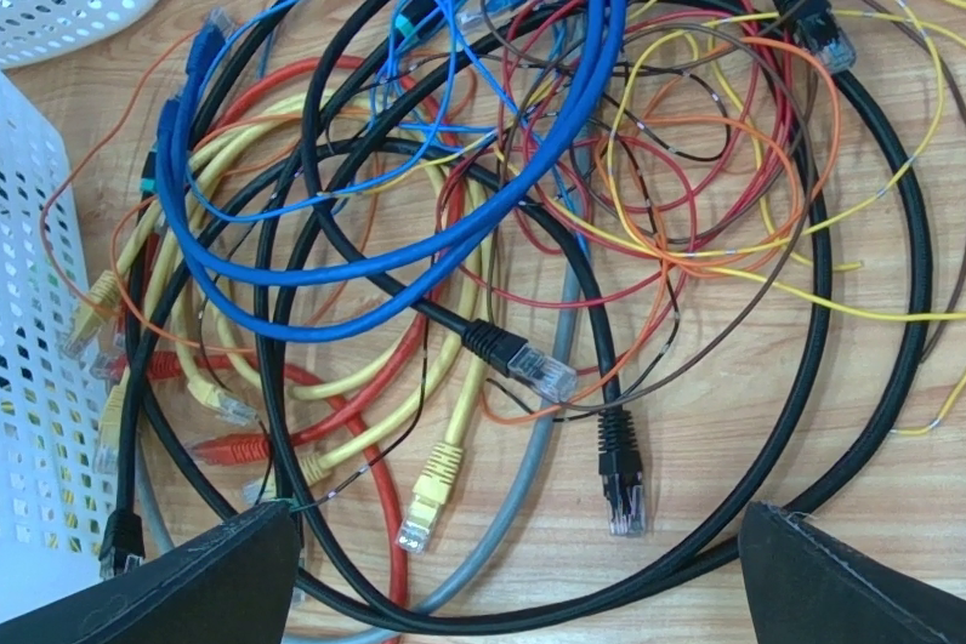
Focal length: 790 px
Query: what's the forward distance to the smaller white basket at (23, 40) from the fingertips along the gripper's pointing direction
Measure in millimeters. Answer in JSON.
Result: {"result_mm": 348}
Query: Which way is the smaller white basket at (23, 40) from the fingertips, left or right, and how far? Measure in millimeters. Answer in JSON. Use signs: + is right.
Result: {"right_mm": -268}
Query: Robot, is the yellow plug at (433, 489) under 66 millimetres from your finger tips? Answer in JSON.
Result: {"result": false}
